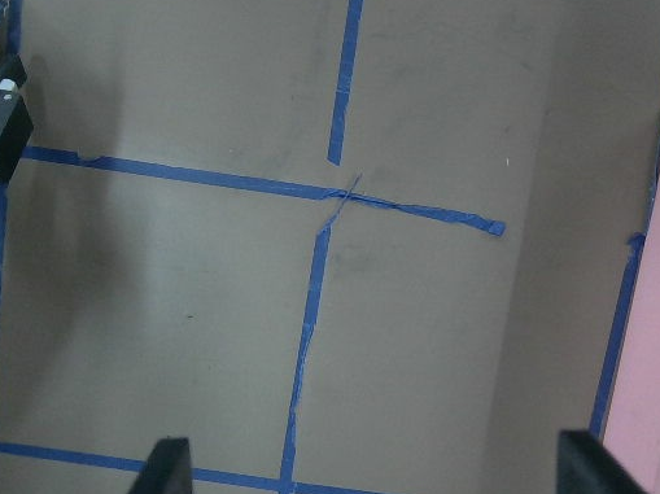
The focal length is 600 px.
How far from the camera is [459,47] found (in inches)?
17.07

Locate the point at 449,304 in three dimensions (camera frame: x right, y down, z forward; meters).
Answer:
(0.091, 0.044, 0.464)

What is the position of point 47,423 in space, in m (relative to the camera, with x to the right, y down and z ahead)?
(-0.223, 0.139, 0.475)

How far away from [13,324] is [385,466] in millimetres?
311

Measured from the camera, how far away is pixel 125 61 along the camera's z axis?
43.3cm

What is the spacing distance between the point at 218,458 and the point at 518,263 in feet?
0.92

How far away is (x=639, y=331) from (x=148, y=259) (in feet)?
1.21

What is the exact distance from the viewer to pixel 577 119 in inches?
17.42

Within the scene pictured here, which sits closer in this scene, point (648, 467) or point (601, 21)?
point (648, 467)

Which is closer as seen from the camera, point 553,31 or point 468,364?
point 553,31

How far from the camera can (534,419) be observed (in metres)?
0.48

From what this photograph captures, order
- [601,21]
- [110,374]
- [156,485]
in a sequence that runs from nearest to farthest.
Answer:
[156,485] → [601,21] → [110,374]

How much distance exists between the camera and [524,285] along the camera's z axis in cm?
46.2

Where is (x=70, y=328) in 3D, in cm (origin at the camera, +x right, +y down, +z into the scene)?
(-20.0, 6.3, 46.4)

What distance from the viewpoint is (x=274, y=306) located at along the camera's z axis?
0.46 metres

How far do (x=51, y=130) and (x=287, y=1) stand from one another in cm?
19.7

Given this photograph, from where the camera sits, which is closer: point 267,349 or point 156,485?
point 156,485

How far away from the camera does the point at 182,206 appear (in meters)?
0.45

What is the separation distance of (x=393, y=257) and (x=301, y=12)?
7.55 inches

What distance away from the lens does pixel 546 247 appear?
1.501 ft

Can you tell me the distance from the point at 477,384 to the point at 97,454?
30.5 cm

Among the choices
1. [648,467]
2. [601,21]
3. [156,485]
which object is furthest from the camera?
[601,21]

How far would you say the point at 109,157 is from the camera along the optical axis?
44.3cm
